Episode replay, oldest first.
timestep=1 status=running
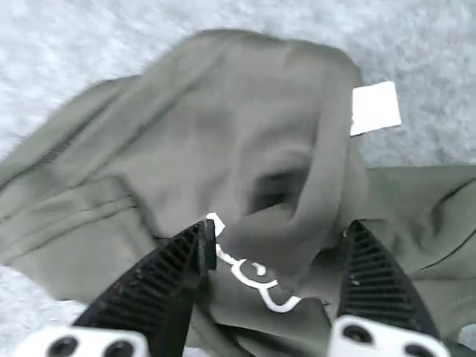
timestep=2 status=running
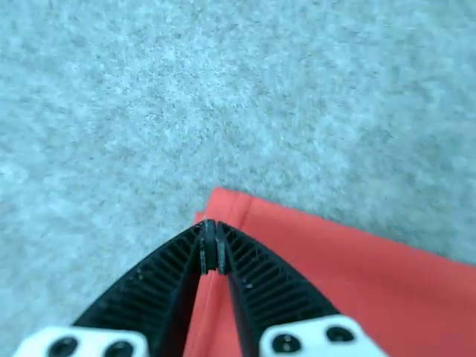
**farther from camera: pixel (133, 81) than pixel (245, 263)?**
Yes

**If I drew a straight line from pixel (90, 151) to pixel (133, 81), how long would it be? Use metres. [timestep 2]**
0.043 m

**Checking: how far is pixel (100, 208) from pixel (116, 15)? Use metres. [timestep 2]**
0.105 m

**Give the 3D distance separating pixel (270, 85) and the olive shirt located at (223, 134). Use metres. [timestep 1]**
0.029 m

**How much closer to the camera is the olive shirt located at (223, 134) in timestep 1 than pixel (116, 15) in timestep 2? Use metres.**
0.031 m

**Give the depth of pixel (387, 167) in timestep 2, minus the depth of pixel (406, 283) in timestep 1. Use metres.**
0.079 m

